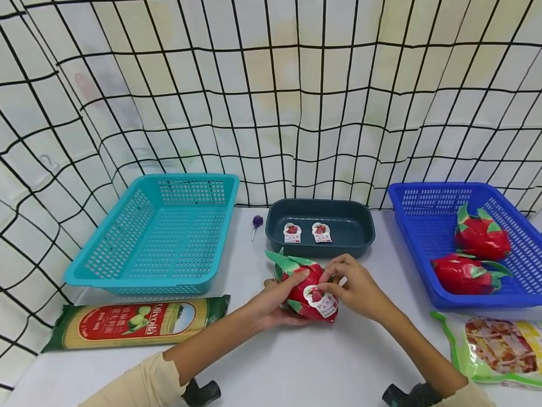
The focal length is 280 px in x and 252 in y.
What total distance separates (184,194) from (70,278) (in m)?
0.332

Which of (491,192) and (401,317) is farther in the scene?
(491,192)

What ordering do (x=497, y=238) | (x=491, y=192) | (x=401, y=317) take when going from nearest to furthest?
(x=401, y=317) → (x=497, y=238) → (x=491, y=192)

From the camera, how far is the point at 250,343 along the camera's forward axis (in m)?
0.498

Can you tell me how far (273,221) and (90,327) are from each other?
0.408 m

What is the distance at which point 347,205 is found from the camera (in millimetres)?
714

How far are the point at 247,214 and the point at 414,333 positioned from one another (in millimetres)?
483

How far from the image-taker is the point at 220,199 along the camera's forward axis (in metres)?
0.775

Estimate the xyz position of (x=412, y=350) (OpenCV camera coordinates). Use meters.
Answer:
(0.192, 0.221, 0.372)

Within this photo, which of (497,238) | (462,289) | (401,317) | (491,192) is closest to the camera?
(401,317)

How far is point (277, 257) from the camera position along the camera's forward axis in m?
0.572

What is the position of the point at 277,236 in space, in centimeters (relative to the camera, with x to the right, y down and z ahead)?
(1.6, 8.7, 67.2)

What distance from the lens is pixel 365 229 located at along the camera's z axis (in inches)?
25.95

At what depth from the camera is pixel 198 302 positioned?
552 mm

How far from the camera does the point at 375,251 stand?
645mm

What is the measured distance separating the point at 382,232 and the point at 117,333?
1.939 ft

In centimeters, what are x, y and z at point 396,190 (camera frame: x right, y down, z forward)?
(30.3, -3.4, 66.2)

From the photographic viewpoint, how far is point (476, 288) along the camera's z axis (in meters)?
0.481

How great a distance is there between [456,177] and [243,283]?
57.7 cm

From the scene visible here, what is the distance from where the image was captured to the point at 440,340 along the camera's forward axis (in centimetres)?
48.6

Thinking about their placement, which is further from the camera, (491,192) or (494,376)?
(491,192)

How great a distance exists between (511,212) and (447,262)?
25.2 centimetres

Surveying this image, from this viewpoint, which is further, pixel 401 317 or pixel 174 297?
pixel 174 297
